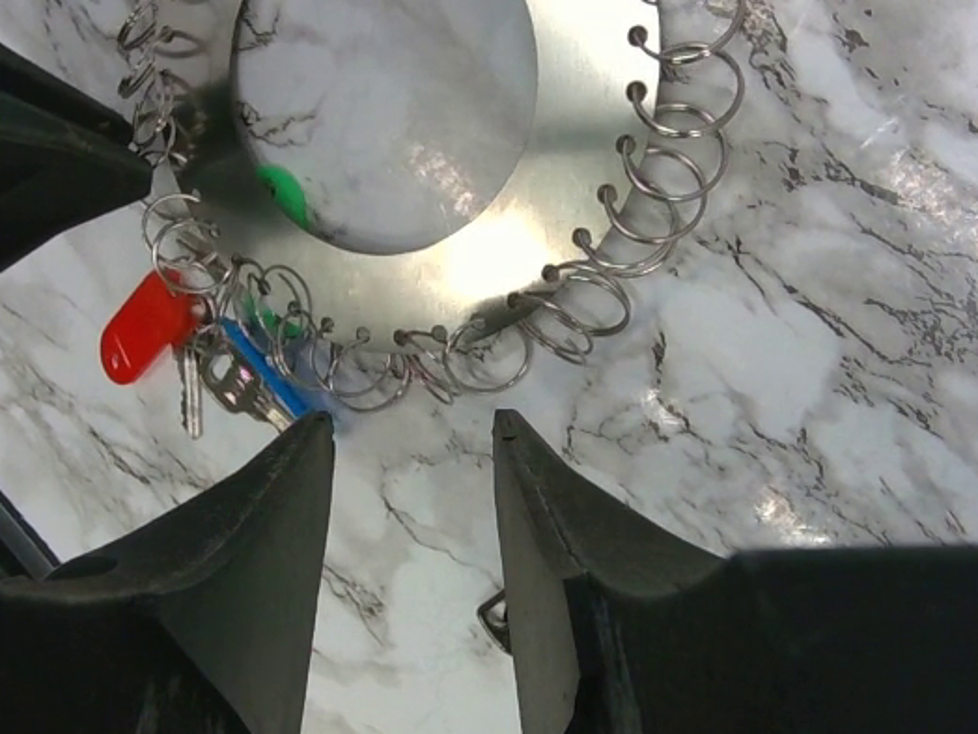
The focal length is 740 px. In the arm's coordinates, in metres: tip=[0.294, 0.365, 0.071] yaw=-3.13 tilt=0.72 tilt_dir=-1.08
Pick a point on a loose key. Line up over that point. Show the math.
Loose key: at (489, 619)
Going straight down, the gripper lands at: (493, 355)
Gap right in the image ≈ -0.001 m
Gap up in the image ≈ -0.084 m
Image right, in the arm's axes = (cos(yaw), sin(yaw)) = (cos(-3.13), sin(-3.13)) = (-1.000, -0.012)
Image up, in the arm's axes = (-sin(yaw), cos(yaw)) = (0.012, -1.000)
Move = gap right * image right + gap up * image up = -0.001 * (-1.000, -0.012) + (-0.084) * (0.012, -1.000) = (0.000, 0.084) m
New position = tip + move = (0.294, 0.365) + (0.000, 0.084) = (0.294, 0.449) m
Length of the move = sqrt(0.000^2 + 0.084^2) = 0.084 m
Lined up before moving (within 0.02 m)? 0.084 >= 0.02, so no
